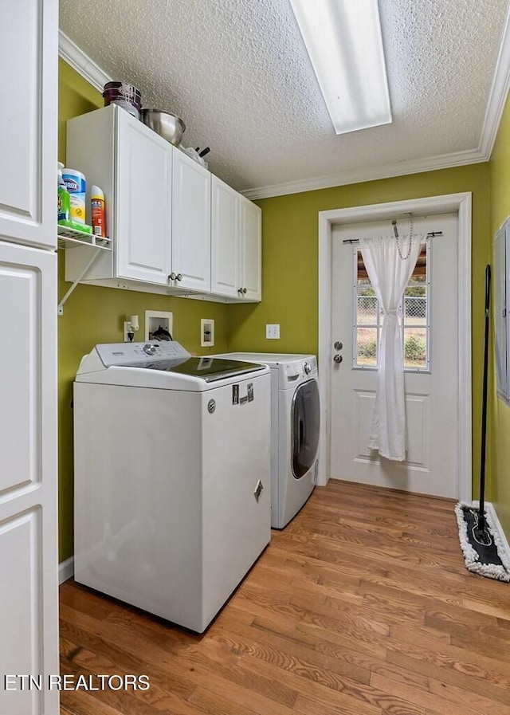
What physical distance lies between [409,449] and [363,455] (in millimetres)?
339

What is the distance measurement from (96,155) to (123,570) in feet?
5.82

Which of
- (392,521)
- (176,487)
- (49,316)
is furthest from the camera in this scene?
(392,521)

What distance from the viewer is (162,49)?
1538 mm

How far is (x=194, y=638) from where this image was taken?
4.58ft

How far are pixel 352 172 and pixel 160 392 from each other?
2.17m

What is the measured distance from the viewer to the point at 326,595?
163 centimetres

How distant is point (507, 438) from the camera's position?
71.6 inches

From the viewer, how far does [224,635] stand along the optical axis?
1.41 metres

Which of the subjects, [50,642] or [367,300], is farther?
[367,300]

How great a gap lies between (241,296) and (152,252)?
3.19ft

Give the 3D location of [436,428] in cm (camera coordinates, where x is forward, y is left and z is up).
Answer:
(263, -130, -51)

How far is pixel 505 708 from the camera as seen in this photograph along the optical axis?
1.13 metres

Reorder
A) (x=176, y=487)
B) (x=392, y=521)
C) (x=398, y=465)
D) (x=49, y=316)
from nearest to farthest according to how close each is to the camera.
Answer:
(x=49, y=316)
(x=176, y=487)
(x=392, y=521)
(x=398, y=465)

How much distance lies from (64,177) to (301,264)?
1.79m

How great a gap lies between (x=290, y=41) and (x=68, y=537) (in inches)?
94.2

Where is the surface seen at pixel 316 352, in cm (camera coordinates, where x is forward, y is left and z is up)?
(281, -47, 4)

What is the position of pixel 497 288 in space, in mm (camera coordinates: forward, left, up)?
(2016, -1333, 376)

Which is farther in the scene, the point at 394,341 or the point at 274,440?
the point at 394,341

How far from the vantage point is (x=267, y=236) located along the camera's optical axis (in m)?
2.96

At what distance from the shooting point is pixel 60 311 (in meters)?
1.64

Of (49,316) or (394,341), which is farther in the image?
(394,341)

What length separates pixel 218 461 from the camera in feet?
4.87
